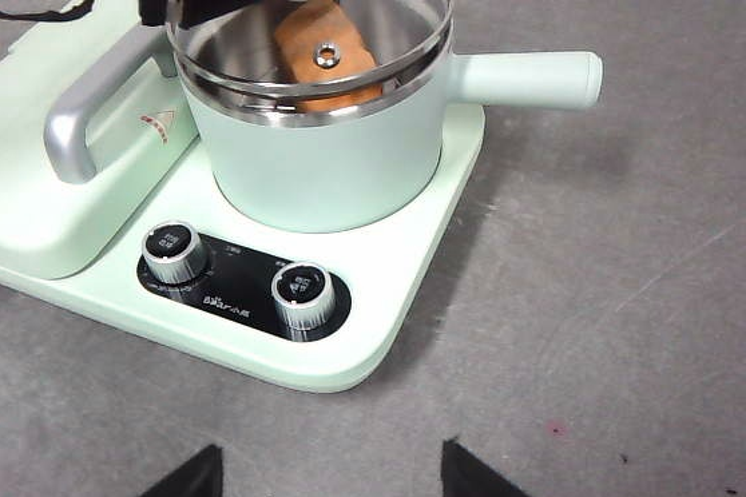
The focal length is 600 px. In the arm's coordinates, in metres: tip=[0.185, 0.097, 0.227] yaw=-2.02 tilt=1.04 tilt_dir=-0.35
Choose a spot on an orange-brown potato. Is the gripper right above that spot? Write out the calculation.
Orange-brown potato: pixel (316, 46)
Where the gripper would land: below the picture
Error right in the picture ~ -0.019 m
Error up in the picture ~ 0.274 m
Picture right, in the arm's axes = (cos(yaw), sin(yaw)) = (cos(-2.02), sin(-2.02)) = (-0.434, -0.901)
Picture up, in the arm's axes = (-sin(yaw), cos(yaw)) = (0.901, -0.434)
Move = error right * picture right + error up * picture up = -0.019 * (-0.434, -0.901) + 0.274 * (0.901, -0.434) = (0.255, -0.102) m
Target = tip + move = (0.185, 0.097) + (0.255, -0.102) = (0.440, -0.005) m
Distance to move = sqrt(0.255**2 + (-0.102)**2) = 0.275 m
Lined up (within 0.02 m)? 0.275 >= 0.02, so no
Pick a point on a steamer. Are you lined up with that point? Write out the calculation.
Steamer: pixel (332, 152)
Where the gripper would land: below the picture
Error right in the picture ~ -0.013 m
Error up in the picture ~ 0.209 m
Picture right, in the arm's axes = (cos(yaw), sin(yaw)) = (cos(-2.02), sin(-2.02)) = (-0.434, -0.901)
Picture up, in the arm's axes = (-sin(yaw), cos(yaw)) = (0.901, -0.434)
Move = error right * picture right + error up * picture up = -0.013 * (-0.434, -0.901) + 0.209 * (0.901, -0.434) = (0.194, -0.079) m
Target = tip + move = (0.185, 0.097) + (0.194, -0.079) = (0.379, 0.018) m
Distance to move = sqrt(0.194**2 + (-0.079)**2) = 0.209 m
Lined up (within 0.02 m)? 0.209 >= 0.02, so no
